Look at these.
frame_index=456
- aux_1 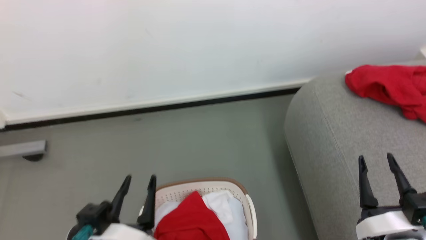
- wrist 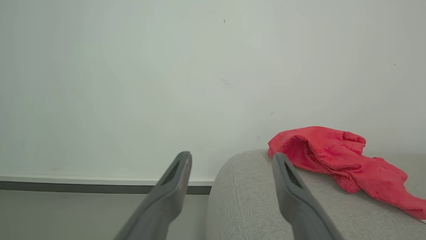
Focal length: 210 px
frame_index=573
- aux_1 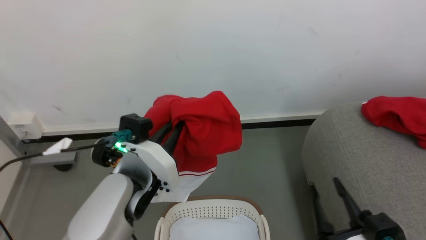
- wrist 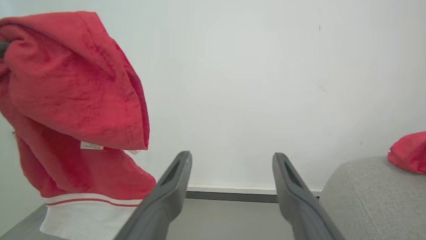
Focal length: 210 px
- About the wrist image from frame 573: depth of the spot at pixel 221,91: 674mm.
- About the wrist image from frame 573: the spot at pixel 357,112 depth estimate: 576mm.
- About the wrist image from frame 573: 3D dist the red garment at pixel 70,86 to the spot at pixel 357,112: 673mm.
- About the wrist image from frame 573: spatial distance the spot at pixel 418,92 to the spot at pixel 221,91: 569mm.
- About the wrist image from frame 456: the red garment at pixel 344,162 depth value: 289mm.
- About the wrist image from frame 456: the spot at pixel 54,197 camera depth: 741mm.
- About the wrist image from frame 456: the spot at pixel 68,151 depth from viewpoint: 708mm.
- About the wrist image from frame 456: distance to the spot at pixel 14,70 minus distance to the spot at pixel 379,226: 385mm.
